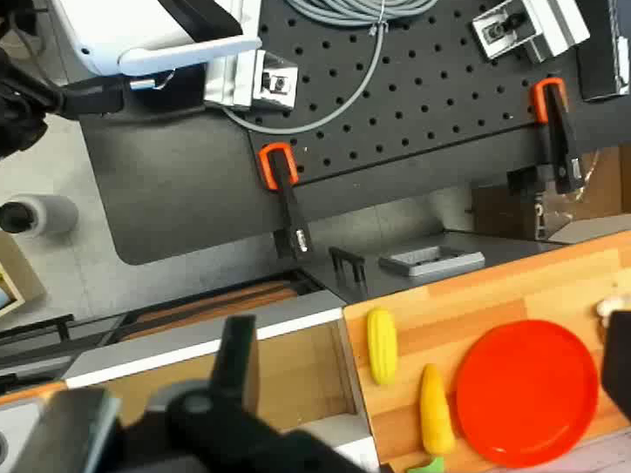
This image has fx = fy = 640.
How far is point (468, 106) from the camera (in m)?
0.623
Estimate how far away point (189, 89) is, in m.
0.588
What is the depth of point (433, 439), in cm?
76.7
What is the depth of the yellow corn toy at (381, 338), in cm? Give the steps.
Actual size ≈ 9.1 cm
Endpoints: (379, 307), (386, 384)
Size in the image = √((386 − 379)² + (384 − 307)²) = 77 px
Depth = focal length × actual size ÷ size in the image = 640 × 9.1 ÷ 77 = 75.6 cm
